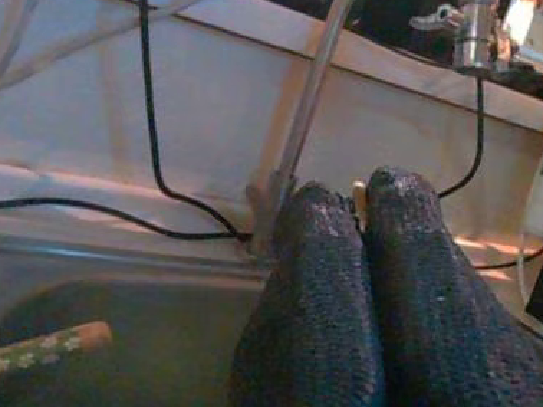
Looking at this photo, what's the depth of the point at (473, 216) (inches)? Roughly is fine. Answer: 28 in
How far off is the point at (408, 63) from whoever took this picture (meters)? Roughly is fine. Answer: 0.61 m
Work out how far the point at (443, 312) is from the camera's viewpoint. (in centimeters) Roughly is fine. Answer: 6 cm
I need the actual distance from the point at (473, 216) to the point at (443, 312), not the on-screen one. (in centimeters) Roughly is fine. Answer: 70 cm
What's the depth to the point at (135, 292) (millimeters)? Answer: 478 mm
